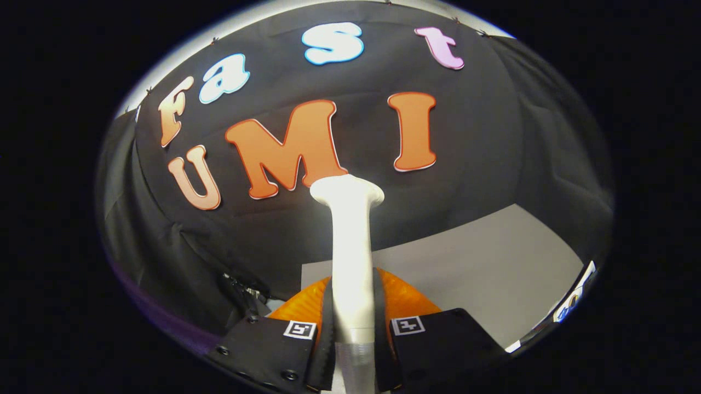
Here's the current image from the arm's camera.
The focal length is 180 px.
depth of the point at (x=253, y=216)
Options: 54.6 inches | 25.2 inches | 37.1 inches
25.2 inches
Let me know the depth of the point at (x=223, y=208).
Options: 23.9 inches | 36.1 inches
23.9 inches
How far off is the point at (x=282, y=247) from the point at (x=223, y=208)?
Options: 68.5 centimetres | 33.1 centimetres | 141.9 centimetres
33.1 centimetres
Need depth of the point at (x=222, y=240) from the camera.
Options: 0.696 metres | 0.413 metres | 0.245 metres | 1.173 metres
0.696 metres
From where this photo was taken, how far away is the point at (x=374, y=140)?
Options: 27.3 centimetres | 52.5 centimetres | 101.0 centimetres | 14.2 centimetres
52.5 centimetres
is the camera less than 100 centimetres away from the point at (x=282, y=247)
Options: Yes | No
Yes
